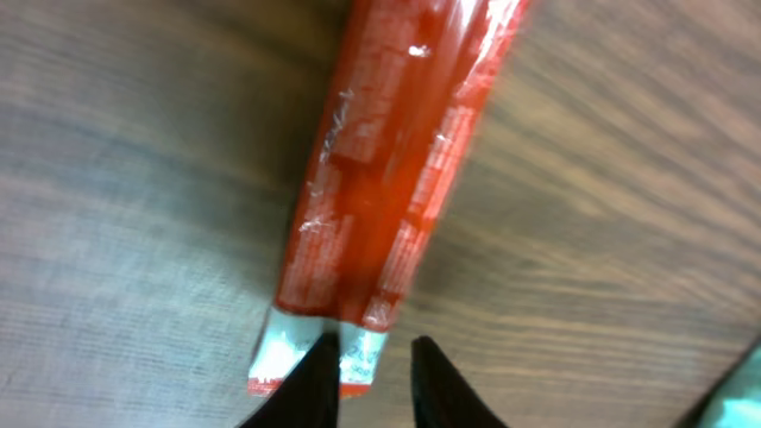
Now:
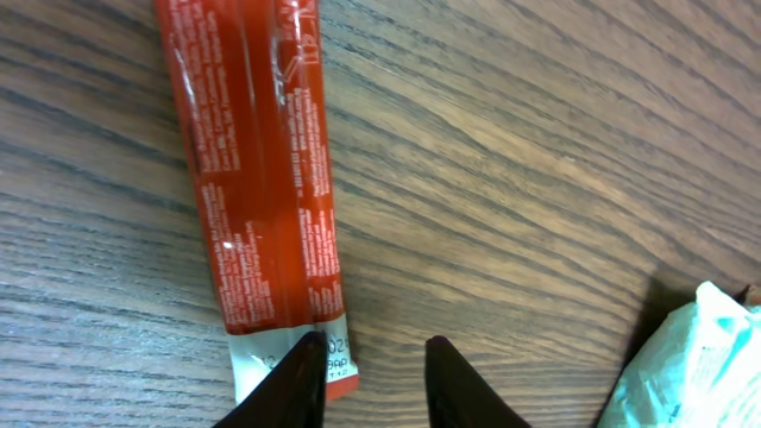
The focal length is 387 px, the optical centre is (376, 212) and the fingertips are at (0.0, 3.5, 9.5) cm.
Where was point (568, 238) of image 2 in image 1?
[751, 152]
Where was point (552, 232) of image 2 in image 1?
[733, 141]
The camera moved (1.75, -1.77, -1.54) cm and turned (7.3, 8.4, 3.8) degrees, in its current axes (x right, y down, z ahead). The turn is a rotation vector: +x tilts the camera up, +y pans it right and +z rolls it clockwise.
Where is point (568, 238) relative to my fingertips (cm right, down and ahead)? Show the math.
In image 1: (751, 152)
Lens distortion: small
Without the rotation = (751, 152) rotated by (-7.3, -8.4, -3.8) degrees = (648, 186)
Disparity in x = 648 - 568 = 80 px
Pixels from centre = 648 - 376 = 272 px
Depth = (focal length · move right - pixels from centre · move ahead) / disparity = (387 · 1.75 - 272 · (-1.54)) / 80 = (677.25 - (-418.88)) / 80 = 1096.13 / 80 = 13.7 cm
Right of the camera = (x - centre x) · depth / focal length = (568 - 376) · 13.7 / 387 = 6.8 cm
Down from the camera = (y - centre y) · depth / focal length = (238 - 212) · 13.7 / 387 = 0.9 cm
From the fingertips = (right, down, depth) - fingertips = (6.8, 0.9, 13.7) - (0.0, 3.5, 9.5) = (6.8, -2.6, 4.2) cm
Is that point where the fingertips would close? no
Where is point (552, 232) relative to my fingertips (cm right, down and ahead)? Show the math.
In image 1: (733, 141)
Lens distortion: small
Without the rotation = (733, 141) rotated by (-7.3, -8.4, -3.8) degrees = (632, 177)
Disparity in x = 632 - 552 = 80 px
Pixels from centre = 632 - 376 = 256 px
Depth = (focal length · move right - pixels from centre · move ahead) / disparity = (387 · 1.75 - 256 · (-1.54)) / 80 = (677.25 - (-394.24)) / 80 = 1071.49 / 80 = 13.4 cm
Right of the camera = (x - centre x) · depth / focal length = (552 - 376) · 13.4 / 387 = 6.1 cm
Down from the camera = (y - centre y) · depth / focal length = (232 - 212) · 13.4 / 387 = 0.7 cm
From the fingertips = (right, down, depth) - fingertips = (6.1, 0.7, 13.4) - (0.0, 3.5, 9.5) = (6.1, -2.8, 3.9) cm
Is that point where the fingertips would close? no
